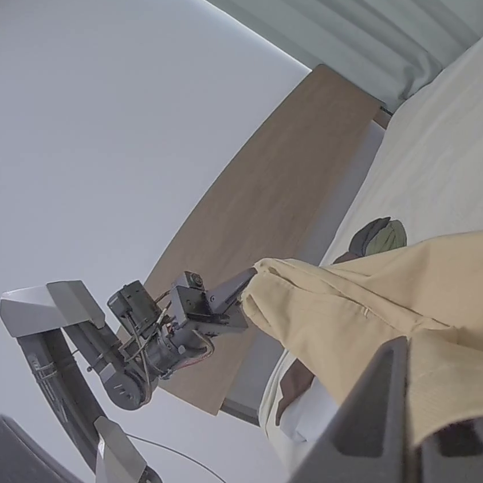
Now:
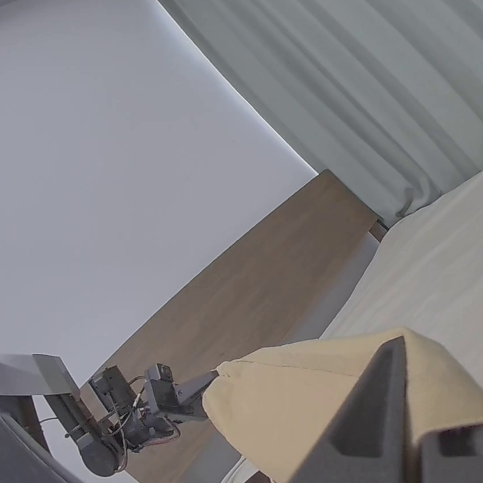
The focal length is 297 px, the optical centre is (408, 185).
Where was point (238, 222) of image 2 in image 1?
[240, 130]
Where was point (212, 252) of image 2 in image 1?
[220, 164]
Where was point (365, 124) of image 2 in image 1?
[354, 7]
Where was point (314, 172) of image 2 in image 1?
[307, 69]
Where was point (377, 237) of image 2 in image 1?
[382, 124]
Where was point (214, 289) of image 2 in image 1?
[229, 198]
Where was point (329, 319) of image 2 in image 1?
[347, 209]
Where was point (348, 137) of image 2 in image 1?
[338, 25]
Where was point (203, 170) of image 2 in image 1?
[195, 88]
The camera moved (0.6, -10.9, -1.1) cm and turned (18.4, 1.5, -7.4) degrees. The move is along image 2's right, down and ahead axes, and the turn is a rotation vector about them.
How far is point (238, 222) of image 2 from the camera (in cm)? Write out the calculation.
In image 1: (240, 130)
Lens distortion: too large to triangulate
Depth by eye ≈ 118.3 cm
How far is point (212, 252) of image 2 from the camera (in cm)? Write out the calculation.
In image 1: (220, 164)
Lens distortion: too large to triangulate
Depth by eye ≈ 104.7 cm
